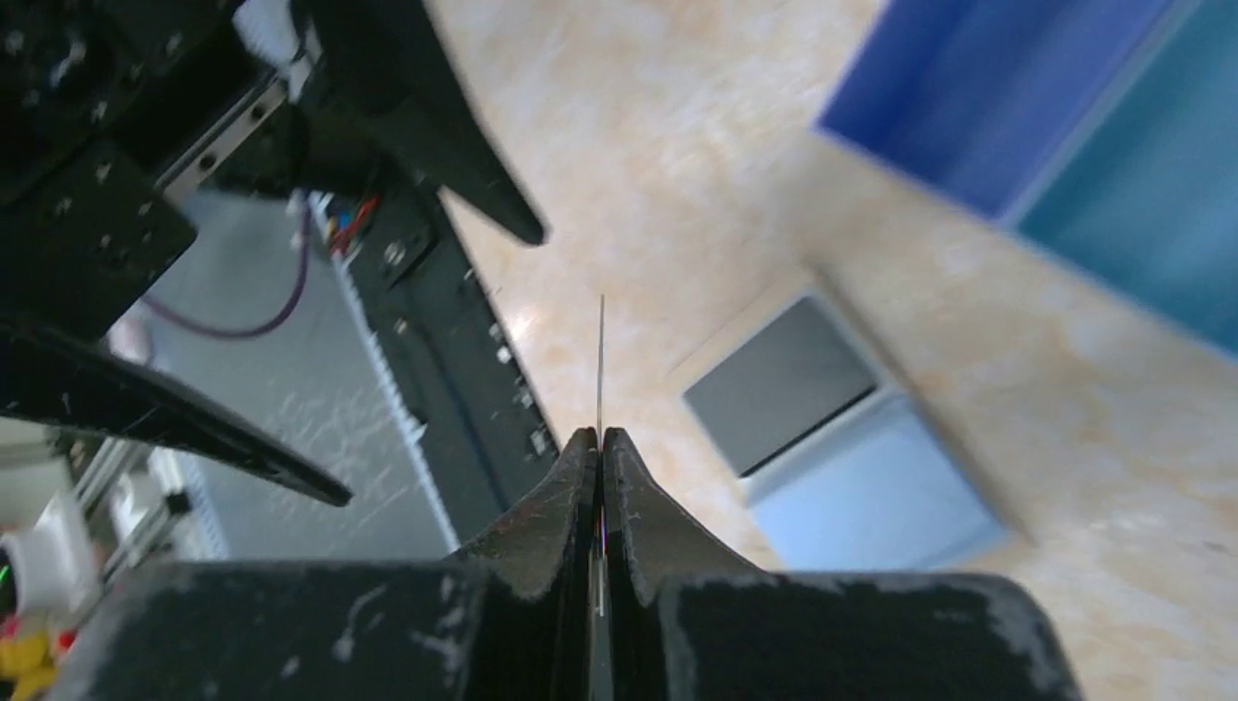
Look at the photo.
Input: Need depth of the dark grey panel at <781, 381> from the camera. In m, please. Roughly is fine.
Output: 0.31 meters
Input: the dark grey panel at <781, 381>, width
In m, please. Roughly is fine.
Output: 0.05 meters
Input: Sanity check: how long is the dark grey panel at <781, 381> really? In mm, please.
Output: 84 millimeters
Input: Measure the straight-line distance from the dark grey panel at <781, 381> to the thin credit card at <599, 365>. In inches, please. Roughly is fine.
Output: 5 inches
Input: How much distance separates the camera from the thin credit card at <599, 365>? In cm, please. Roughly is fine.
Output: 38 centimeters
